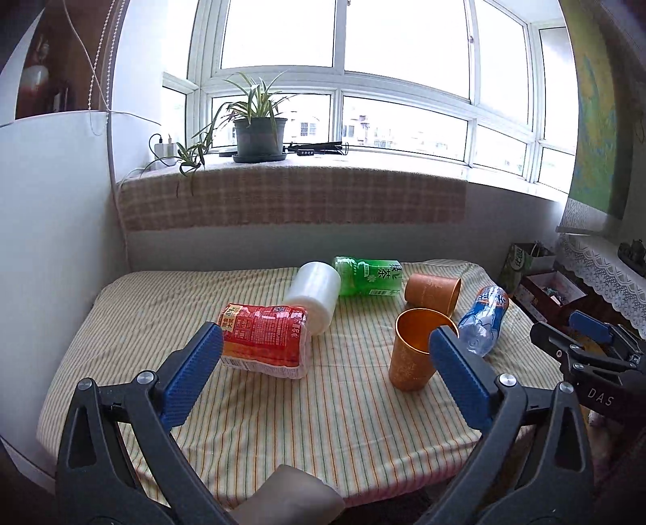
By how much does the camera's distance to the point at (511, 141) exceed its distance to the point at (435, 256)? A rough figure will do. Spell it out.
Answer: Twenty-five inches.
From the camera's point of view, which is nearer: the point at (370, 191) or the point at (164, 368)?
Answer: The point at (164, 368).
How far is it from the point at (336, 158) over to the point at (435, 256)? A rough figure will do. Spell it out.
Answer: Sixteen inches.
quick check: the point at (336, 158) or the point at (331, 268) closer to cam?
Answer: The point at (331, 268).
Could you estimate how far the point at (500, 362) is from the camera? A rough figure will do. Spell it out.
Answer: Eleven inches.
